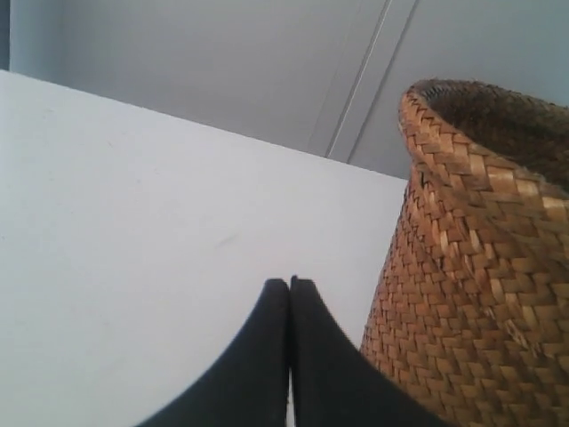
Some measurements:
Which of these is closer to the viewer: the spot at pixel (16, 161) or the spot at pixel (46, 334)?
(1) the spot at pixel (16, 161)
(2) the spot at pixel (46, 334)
(2) the spot at pixel (46, 334)
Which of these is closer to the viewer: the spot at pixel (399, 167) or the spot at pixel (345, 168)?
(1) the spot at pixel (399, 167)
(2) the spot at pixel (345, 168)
(2) the spot at pixel (345, 168)
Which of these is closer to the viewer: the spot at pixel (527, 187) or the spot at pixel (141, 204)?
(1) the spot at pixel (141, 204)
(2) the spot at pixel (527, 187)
(2) the spot at pixel (527, 187)
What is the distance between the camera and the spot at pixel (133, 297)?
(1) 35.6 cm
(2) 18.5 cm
(1) 35.6 cm
